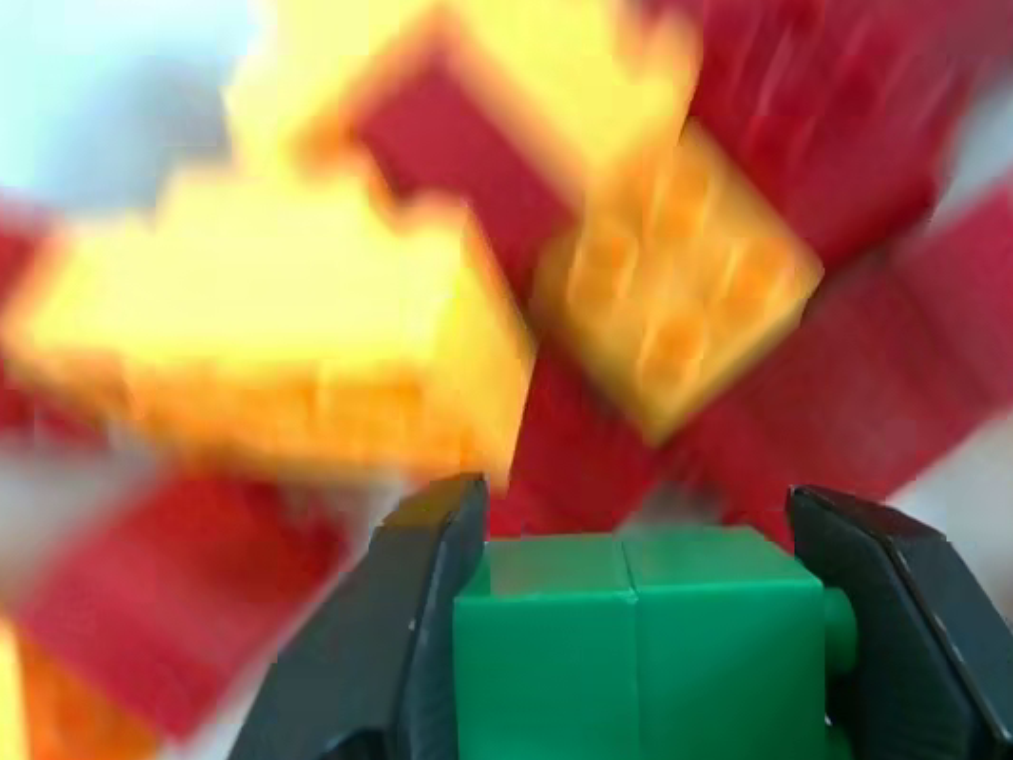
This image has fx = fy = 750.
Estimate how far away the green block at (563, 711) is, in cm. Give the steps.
True size ~ 1.9 cm
Endpoints: (459, 717), (637, 708)
Size in pixels = sqrt((637 - 459)**2 + (717 - 708)**2) = 178 px
Distance from the camera = focal length * true size / size in pixels = 750 * 1.9 / 178 = 8.0 cm
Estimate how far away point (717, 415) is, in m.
0.12
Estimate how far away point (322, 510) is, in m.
0.12
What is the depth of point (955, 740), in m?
0.06
